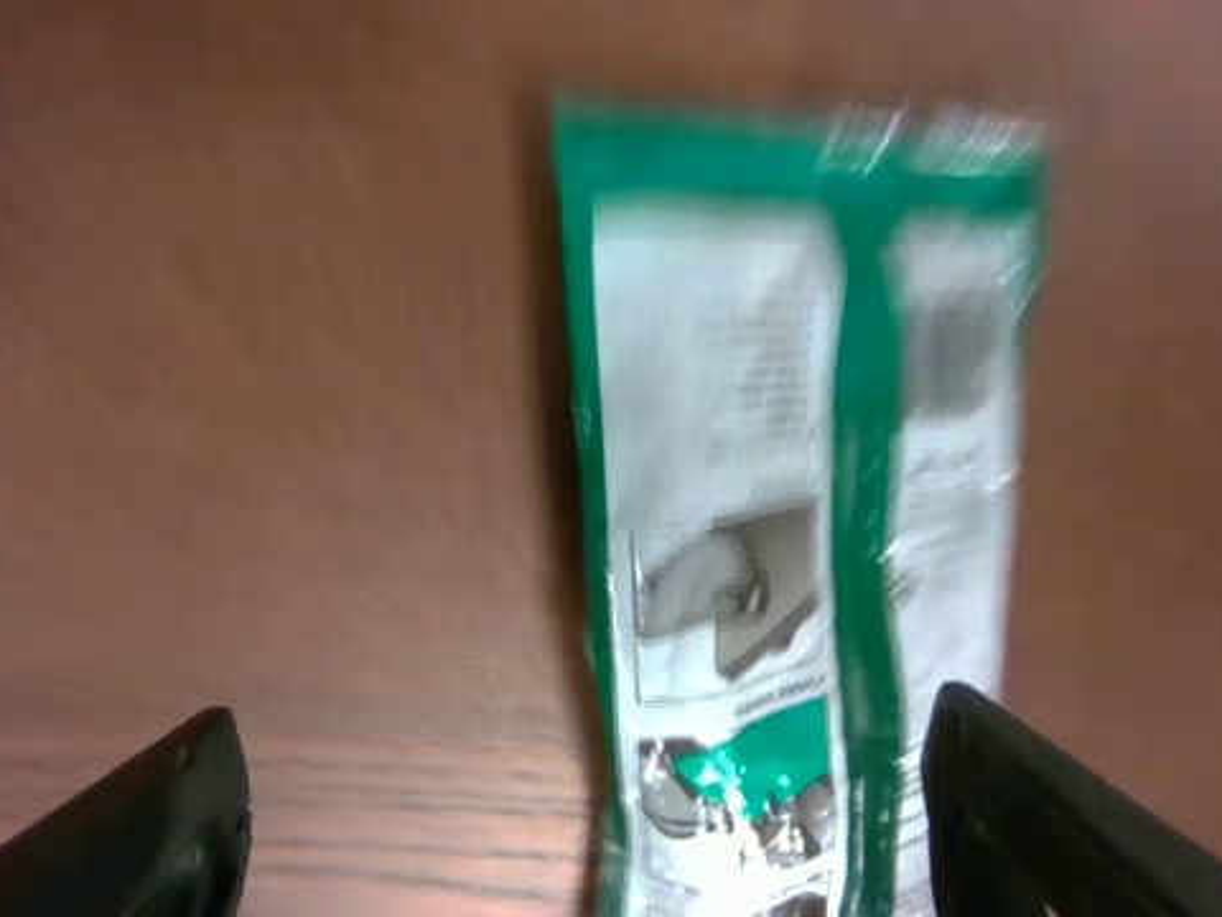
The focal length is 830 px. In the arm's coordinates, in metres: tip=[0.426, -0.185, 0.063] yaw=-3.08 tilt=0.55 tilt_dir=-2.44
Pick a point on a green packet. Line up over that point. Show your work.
Green packet: pixel (803, 253)
Spot straight below the gripper: (384, 579)
Gap right in the image ≈ 0.087 m
Gap up in the image ≈ 0.068 m
Image right, in the arm's axes = (cos(yaw), sin(yaw)) = (cos(-3.08), sin(-3.08)) = (-0.998, -0.062)
Image up, in the arm's axes = (-sin(yaw), cos(yaw)) = (0.062, -0.998)
Move = gap right * image right + gap up * image up = 0.087 * (-0.998, -0.062) + 0.068 * (0.062, -0.998) = (-0.083, -0.073) m
Goal = tip + move = (0.426, -0.185) + (-0.083, -0.073) = (0.343, -0.258) m
Length of the move = sqrt((-0.083)^2 + (-0.073)^2) = 0.111 m
Lined up before moving (within 0.02 m)? 0.111 >= 0.02, so no
